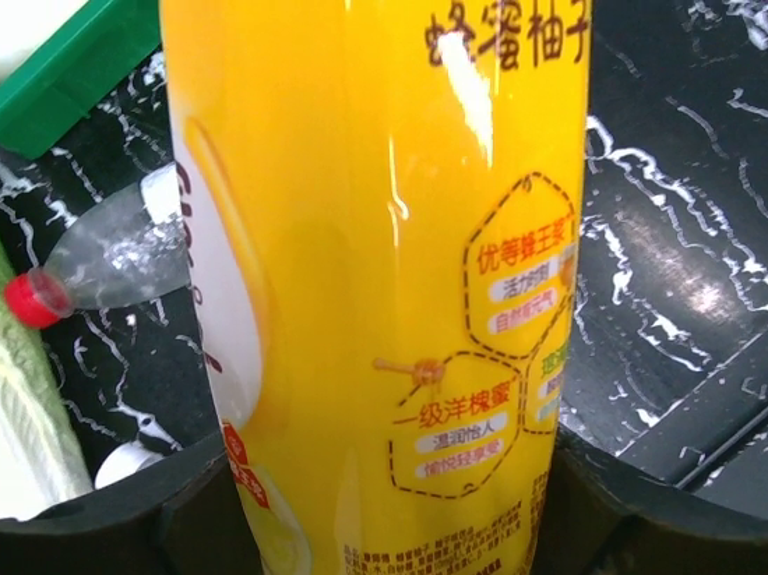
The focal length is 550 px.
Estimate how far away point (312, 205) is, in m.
0.061
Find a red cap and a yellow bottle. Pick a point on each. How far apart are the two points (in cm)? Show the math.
Red cap: at (35, 296), depth ≈ 30.4 cm
Yellow bottle: at (380, 152), depth ≈ 5.8 cm
Offset in the image plane ≈ 20.6 cm
Depth offset = 30.4 - 5.8 = 24.6 cm
Total distance = √(offset in the image plane² + depth offset²) = √(20.6² + 24.6²) = 32.1 cm
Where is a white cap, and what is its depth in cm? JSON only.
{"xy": [131, 457], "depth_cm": 29.5}
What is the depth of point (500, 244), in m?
0.066
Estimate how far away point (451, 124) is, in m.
0.058
